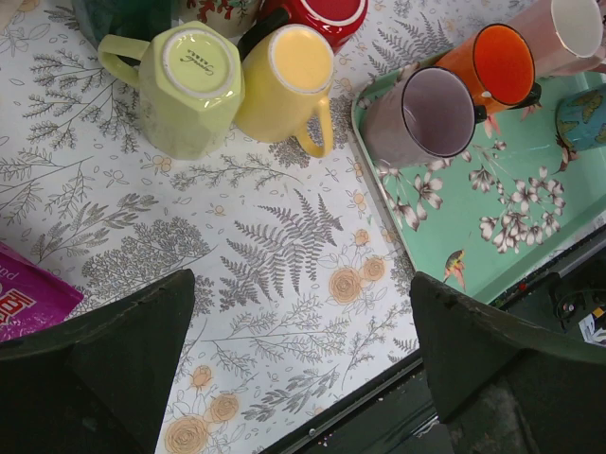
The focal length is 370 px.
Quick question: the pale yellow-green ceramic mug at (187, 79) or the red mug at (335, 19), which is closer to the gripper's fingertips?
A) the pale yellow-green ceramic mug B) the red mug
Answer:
A
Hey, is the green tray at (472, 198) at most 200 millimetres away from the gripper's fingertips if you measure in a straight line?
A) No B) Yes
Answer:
A
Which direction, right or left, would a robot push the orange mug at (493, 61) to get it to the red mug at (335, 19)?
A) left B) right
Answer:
A
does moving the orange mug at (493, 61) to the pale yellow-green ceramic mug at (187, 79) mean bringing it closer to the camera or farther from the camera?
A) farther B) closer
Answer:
B
